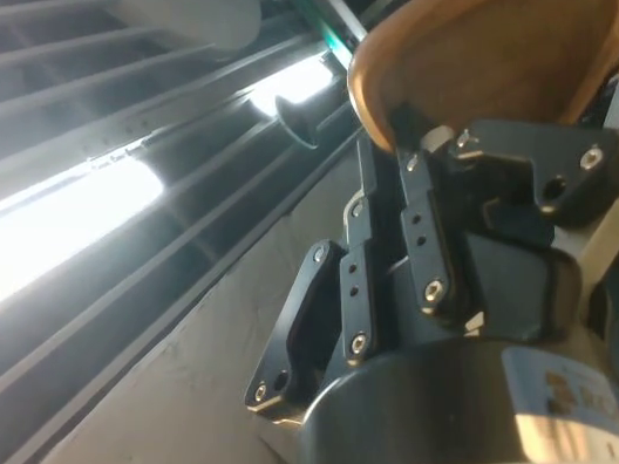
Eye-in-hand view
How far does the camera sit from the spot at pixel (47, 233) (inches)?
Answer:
79.1 in.
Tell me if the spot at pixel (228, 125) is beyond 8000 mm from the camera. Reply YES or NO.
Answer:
NO.
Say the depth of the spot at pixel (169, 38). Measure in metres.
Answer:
3.067 m.
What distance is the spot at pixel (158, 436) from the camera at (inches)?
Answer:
81.6 in.
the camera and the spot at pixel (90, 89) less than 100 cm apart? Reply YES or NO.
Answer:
NO.
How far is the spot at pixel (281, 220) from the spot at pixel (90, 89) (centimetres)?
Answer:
91.6 cm.
